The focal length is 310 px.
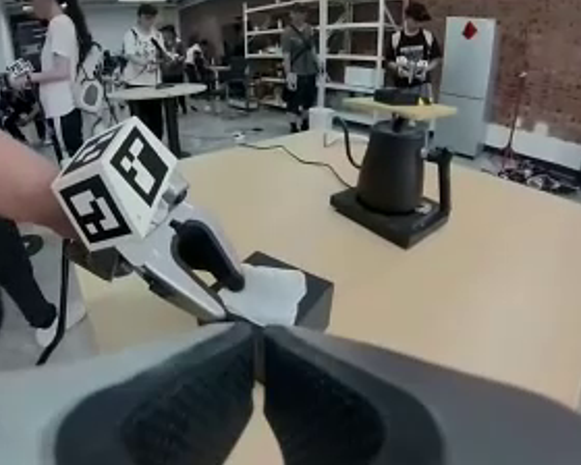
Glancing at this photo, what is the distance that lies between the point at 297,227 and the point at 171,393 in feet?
1.699

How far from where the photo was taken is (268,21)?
14.507ft

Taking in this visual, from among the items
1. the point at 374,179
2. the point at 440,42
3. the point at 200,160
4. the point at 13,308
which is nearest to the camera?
the point at 374,179

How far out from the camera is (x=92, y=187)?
20.0 centimetres

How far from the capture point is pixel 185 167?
0.850m

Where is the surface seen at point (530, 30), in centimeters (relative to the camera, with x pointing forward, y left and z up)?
(252.6, -268.8, 203.6)

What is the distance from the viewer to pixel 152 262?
0.255 m

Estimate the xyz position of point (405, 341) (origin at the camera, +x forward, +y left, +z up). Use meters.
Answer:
(0.376, -0.140, -0.135)

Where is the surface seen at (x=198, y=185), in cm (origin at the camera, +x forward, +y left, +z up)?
(74.4, 22.8, 11.2)

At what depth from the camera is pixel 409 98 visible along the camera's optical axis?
6.393 feet

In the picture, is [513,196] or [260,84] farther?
[260,84]

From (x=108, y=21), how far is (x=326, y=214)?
19.510 feet

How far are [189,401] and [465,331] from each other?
1.309 feet

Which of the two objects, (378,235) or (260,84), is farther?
(260,84)

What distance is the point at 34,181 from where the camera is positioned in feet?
0.801

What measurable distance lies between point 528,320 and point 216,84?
5.363m

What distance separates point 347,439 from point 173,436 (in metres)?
0.049

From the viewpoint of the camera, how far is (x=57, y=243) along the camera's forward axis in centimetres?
167.3

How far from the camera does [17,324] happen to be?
1.146 meters

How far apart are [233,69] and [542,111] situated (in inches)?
173.65

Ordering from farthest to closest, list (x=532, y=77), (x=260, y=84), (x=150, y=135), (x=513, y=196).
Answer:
1. (x=260, y=84)
2. (x=532, y=77)
3. (x=513, y=196)
4. (x=150, y=135)

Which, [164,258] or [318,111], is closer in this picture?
[164,258]

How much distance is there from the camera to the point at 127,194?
8.24 inches
